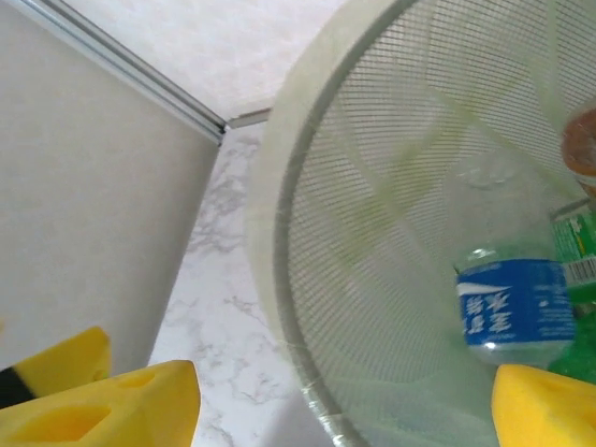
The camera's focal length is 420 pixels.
In which direction, left or right, would the blue-labelled plastic bottle at (513, 311) travel across the frame if it were taken away from the middle?
right

If someone blew on the blue-labelled plastic bottle at (513, 311) from the side facing away from the middle of the photo, which way would it drift in the image, right or left?
left

